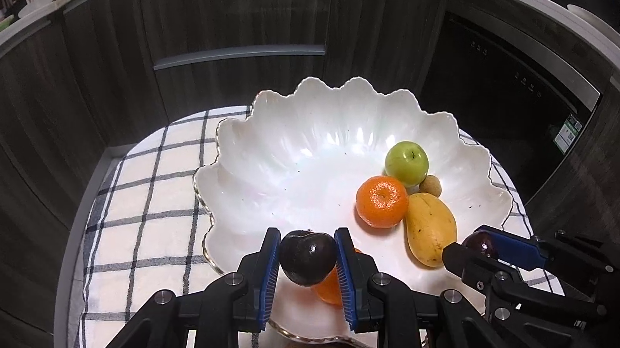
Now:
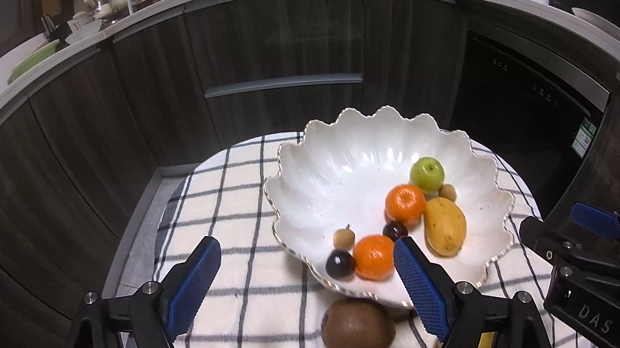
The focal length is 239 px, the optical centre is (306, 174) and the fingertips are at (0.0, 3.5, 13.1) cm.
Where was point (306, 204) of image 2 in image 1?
[253, 200]
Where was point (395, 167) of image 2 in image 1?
[366, 151]
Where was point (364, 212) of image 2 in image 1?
[328, 210]
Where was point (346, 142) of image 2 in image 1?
[306, 119]
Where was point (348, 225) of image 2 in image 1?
[308, 230]
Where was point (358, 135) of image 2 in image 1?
[321, 111]
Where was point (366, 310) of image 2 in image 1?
out of view
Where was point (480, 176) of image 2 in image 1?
[470, 168]
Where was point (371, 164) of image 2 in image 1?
[336, 146]
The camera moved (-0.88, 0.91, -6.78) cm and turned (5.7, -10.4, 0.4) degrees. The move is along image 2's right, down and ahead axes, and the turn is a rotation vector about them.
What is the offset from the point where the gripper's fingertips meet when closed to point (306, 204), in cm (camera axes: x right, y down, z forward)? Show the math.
Match in image 1: (253, 200)
Lens distortion: small
Without the rotation = (253, 200) rotated by (-5.7, 10.4, -0.4) degrees = (297, 224)
Parallax in y = 224 − 204 = 20 px
Pixels from centre = 224 − 174 = 50 px
Depth = (focal length × move down − pixels from centre × move ahead) ÷ parallax = (239 × 0.91 − 50 × (-6.78)) ÷ 20 = (217.49 − (-339)) ÷ 20 = 556.49 ÷ 20 = 27.8 cm
Right of the camera = (x − centre x) × depth ÷ focal length = (306 − 306) × 27.8 ÷ 239 = 0.0 cm
Down from the camera = (y − centre y) × depth ÷ focal length = (204 − 174) × 27.8 ÷ 239 = 3.5 cm
From the fingertips = (right, down, depth) − fingertips = (0.0, 3.5, 27.8) − (0.0, 3.5, 13.1) = (0.0, 0.0, 14.7) cm
Between the fingers? no
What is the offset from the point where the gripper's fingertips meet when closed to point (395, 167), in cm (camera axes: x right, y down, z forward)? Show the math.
Match in image 1: (366, 151)
Lens distortion: too large to triangulate
Depth by eye ≈ 33.5 cm
Right of the camera ≈ 13.1 cm
Down from the camera ≈ -1.0 cm
From the fingertips = (right, down, depth) − fingertips = (13.1, -1.0, 33.5) − (0.0, 3.5, 13.1) = (13.1, -4.5, 20.4) cm
Between the fingers? no
